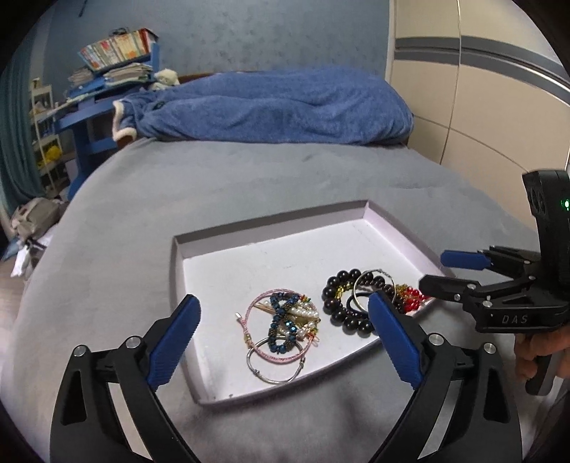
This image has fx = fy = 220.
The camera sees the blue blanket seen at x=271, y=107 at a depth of 80 cm.
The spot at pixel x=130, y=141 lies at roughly 68 cm from the camera.
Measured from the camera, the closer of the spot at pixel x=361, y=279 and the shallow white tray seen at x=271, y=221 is the spot at pixel x=361, y=279.
